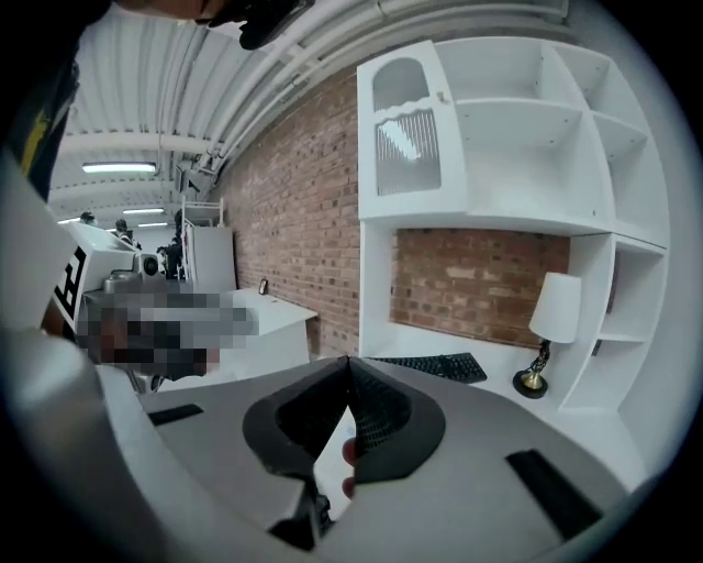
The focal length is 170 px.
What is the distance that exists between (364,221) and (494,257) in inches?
20.78

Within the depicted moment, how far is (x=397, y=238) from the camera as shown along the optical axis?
0.752 m

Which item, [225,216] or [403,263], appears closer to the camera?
[403,263]

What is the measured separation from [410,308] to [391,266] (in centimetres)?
22.8

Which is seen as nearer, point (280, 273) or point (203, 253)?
point (280, 273)

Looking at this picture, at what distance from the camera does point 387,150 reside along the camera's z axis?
407mm

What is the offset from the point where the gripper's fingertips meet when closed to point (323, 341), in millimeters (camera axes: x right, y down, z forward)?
(-200, 423, 1059)

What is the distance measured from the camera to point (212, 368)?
1.313m

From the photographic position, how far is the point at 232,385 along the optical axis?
0.061 m

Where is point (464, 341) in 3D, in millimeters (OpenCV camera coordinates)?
(449, 259, 564)

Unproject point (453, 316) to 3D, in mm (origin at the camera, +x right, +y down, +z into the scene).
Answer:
(444, 173, 650)

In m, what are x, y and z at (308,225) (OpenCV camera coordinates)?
(-0.298, -0.348, 1.089)

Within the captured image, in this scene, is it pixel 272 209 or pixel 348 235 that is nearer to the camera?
pixel 348 235

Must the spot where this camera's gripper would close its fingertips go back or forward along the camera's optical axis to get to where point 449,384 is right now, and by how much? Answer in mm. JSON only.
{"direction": "back", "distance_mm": 39}

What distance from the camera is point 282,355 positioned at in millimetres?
930

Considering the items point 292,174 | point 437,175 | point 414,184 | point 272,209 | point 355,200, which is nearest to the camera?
point 437,175

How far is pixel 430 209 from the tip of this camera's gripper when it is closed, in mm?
394

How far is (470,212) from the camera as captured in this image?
0.326 m

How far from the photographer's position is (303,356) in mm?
1077

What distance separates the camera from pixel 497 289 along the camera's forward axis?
53.3cm

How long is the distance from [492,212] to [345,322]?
91.3cm

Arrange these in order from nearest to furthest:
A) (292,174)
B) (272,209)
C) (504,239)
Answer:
(504,239) → (292,174) → (272,209)

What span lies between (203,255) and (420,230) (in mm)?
2309

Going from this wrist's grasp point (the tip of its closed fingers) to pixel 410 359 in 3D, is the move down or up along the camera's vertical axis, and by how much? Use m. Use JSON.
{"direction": "down", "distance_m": 0.244}

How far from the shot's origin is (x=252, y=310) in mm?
1118

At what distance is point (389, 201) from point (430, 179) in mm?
121

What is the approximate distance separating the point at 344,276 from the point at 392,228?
1.367ft
